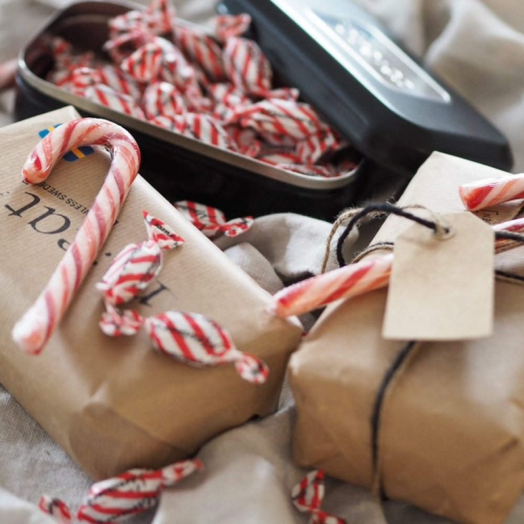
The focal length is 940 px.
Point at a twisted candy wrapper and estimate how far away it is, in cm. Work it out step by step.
Position in the image: (202, 343)
Edges: (146, 319), (269, 372)
Span in the image = √((269 − 146)² + (372 − 319)²) = 134 px
Real span ≈ 5.6 cm
Depth = focal length × real span / span in the image = 940 × 5.6 / 134 = 39.3 cm
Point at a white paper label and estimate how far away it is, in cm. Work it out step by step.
Position in the image: (442, 283)
Edges: (415, 338), (475, 216)
Span in the image = √((475 − 415)² + (338 − 216)²) = 136 px
Real span ≈ 5.7 cm
Depth = focal length × real span / span in the image = 940 × 5.7 / 136 = 39.4 cm
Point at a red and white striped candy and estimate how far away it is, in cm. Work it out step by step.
Position in the image: (91, 225)
Edges: (37, 352), (104, 120)
Span in the image = √((104 − 37)² + (352 − 120)²) = 241 px
Real span ≈ 11.2 cm
Depth = focal length × real span / span in the image = 940 × 11.2 / 241 = 43.7 cm
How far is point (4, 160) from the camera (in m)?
0.468
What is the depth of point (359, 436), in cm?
39.5
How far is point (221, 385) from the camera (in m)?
0.404
